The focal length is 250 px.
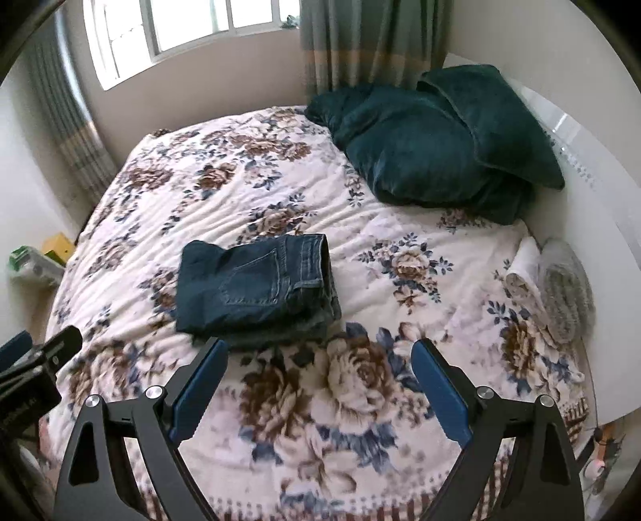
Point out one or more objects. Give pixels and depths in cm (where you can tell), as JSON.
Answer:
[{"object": "jeans", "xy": [252, 285], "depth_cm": 42.3}, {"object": "rolled white towel", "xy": [525, 277], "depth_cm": 45.7}, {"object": "white headboard", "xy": [593, 225]}]

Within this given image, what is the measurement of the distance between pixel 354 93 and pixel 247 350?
1094 millimetres

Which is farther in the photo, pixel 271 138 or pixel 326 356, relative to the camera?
pixel 271 138

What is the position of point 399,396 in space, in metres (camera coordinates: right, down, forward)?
(0.150, 0.238, 0.398)

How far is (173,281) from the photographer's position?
0.54 m

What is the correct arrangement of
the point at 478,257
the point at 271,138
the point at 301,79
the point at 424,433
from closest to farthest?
the point at 424,433
the point at 478,257
the point at 271,138
the point at 301,79

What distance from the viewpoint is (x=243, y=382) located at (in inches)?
16.30

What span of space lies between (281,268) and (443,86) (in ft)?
3.01

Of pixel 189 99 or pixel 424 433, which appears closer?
pixel 424 433

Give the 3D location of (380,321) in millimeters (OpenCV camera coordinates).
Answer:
(126, 107, 488)

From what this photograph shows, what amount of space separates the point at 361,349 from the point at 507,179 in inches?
26.69

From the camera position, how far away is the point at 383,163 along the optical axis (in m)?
0.63

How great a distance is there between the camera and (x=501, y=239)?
0.61m

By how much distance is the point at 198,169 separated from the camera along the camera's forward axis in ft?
2.67

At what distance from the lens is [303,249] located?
1.380ft

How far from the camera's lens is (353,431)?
367 millimetres

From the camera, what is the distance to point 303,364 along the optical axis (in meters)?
0.44

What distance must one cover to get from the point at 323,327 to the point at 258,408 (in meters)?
0.20
